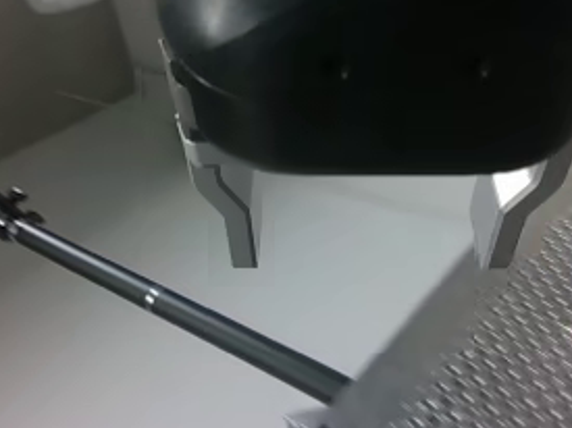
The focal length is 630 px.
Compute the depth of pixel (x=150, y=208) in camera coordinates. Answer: It's about 205.9 cm away.
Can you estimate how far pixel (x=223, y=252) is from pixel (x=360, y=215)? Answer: Roughly 42.5 cm in a straight line.
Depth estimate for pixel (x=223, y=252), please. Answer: 181.3 cm, roughly.
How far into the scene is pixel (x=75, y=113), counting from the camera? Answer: I'd say 263.5 cm.
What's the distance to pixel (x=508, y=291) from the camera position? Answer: The depth is 56.6 cm.
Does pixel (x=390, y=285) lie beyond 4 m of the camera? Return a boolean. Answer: False
